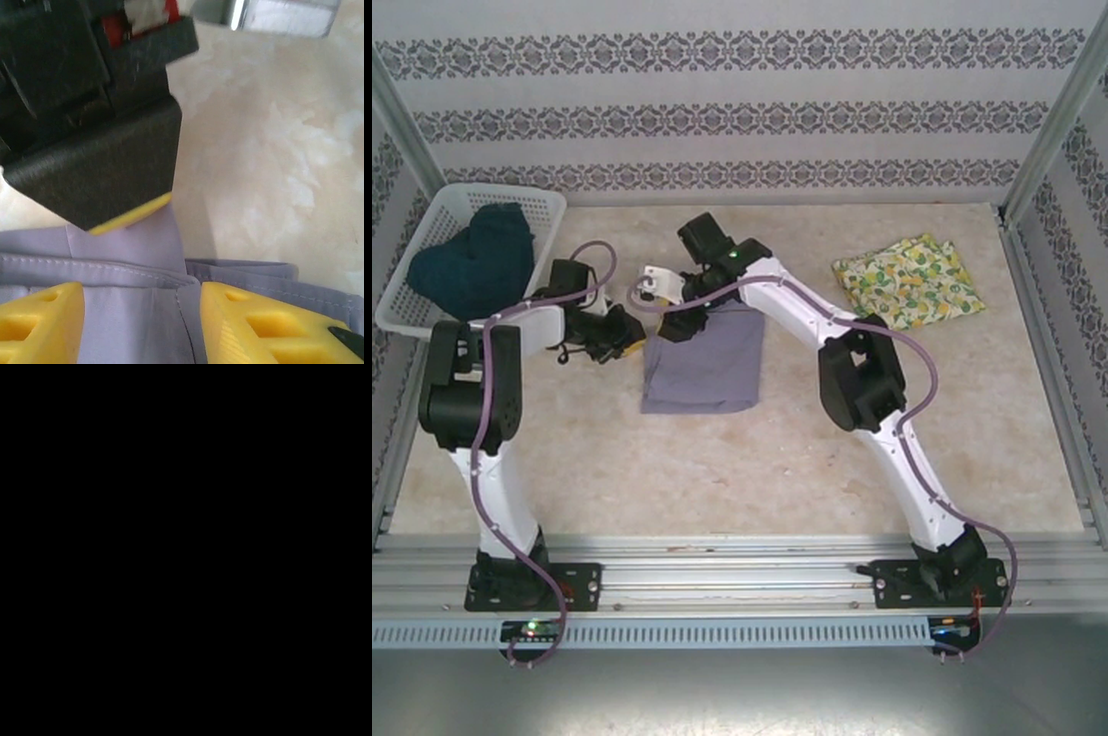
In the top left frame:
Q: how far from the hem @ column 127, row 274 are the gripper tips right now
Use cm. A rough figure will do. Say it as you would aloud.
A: Seven centimetres
